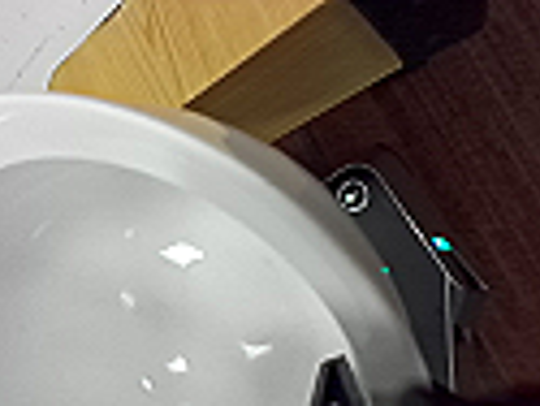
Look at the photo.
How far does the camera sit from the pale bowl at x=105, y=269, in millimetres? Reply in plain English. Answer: The scene depth at the pale bowl at x=105, y=269 is 183 mm.
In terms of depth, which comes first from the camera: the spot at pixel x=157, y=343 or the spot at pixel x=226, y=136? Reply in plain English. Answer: Measured from the camera, the closer of the spot at pixel x=157, y=343 and the spot at pixel x=226, y=136 is the spot at pixel x=226, y=136.
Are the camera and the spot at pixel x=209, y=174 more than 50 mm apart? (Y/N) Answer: Y.
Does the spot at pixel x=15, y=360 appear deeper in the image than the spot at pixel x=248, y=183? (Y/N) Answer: Y.
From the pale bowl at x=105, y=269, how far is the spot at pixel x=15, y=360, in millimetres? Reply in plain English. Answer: From the pale bowl at x=105, y=269 to the spot at pixel x=15, y=360 it is 54 mm.
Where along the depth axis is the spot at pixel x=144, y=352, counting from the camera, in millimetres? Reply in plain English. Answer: The spot at pixel x=144, y=352 sits 188 mm from the camera.
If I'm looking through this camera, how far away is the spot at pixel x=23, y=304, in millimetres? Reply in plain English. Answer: The camera sees the spot at pixel x=23, y=304 at a depth of 181 mm.
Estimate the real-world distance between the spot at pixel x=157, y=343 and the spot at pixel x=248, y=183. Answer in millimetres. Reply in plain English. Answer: A straight line from the spot at pixel x=157, y=343 to the spot at pixel x=248, y=183 would be 107 mm long.
